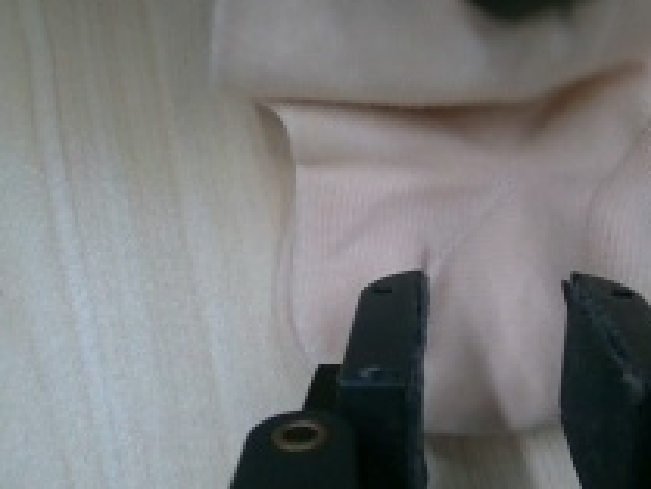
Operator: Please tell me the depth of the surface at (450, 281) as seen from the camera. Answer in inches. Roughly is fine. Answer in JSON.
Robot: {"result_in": 5}
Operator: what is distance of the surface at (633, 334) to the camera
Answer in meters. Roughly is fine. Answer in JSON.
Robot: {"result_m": 0.07}
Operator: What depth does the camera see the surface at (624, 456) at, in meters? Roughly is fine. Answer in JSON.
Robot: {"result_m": 0.07}
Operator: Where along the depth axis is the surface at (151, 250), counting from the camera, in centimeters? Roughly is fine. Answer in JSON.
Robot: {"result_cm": 14}
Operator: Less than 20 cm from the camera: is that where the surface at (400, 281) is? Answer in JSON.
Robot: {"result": true}
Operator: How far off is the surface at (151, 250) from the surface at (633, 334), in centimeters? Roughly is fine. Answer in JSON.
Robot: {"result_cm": 10}
